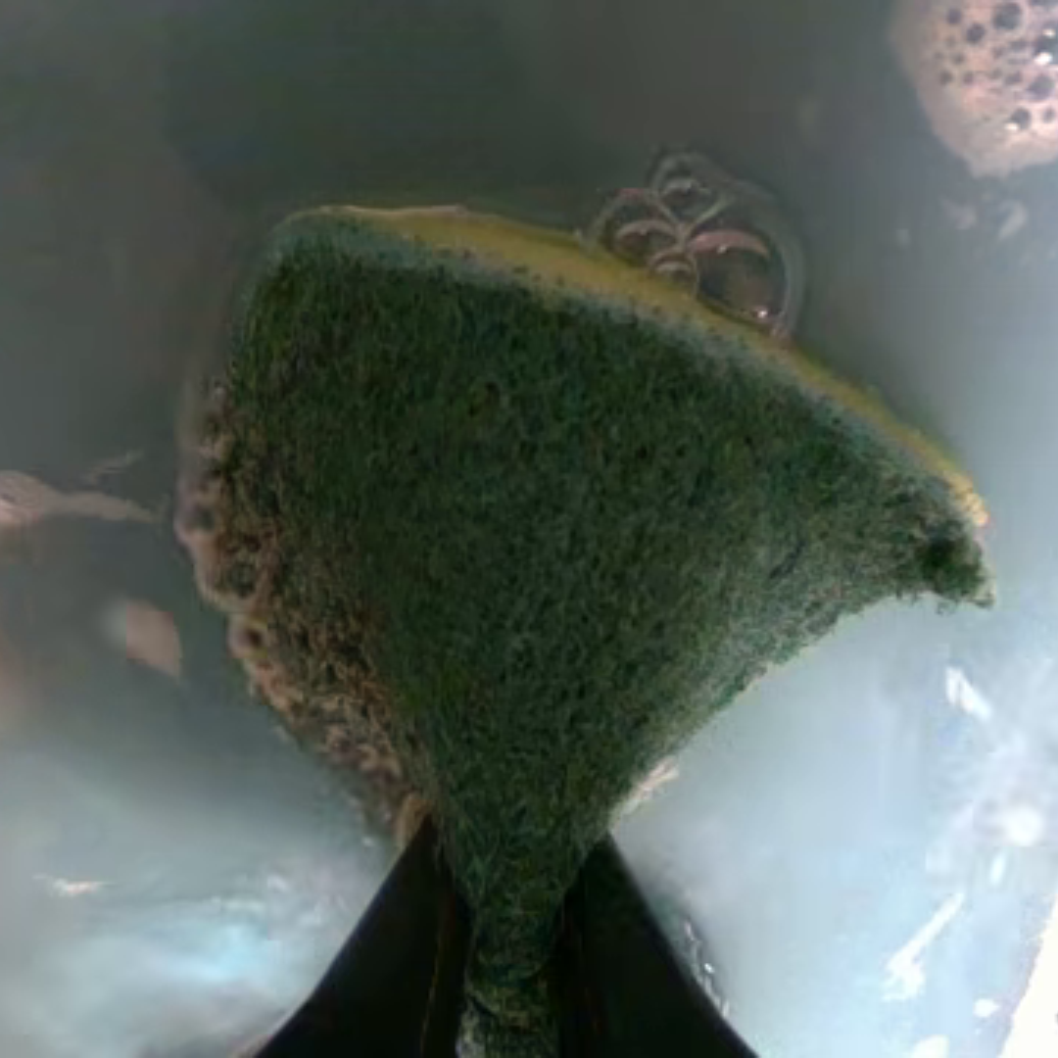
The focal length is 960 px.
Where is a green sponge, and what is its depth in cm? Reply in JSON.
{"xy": [556, 501], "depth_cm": 7.6}
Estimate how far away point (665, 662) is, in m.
0.079
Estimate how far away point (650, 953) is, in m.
0.066
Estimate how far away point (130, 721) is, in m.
0.093
